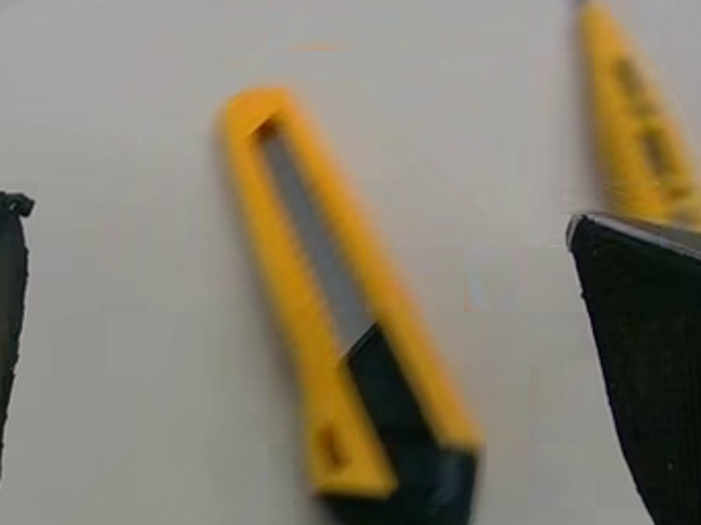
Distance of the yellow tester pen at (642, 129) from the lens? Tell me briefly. Roughly 0.236 meters.
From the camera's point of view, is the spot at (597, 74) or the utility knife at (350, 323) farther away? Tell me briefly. The spot at (597, 74) sits farther back.
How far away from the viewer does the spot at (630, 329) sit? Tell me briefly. The camera is 0.090 meters from the spot at (630, 329).
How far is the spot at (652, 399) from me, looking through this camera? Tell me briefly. About 0.085 meters.
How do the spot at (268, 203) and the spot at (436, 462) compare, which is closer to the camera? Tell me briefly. The spot at (436, 462) sits closer.
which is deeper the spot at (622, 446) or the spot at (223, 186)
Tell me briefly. Looks like the spot at (223, 186).
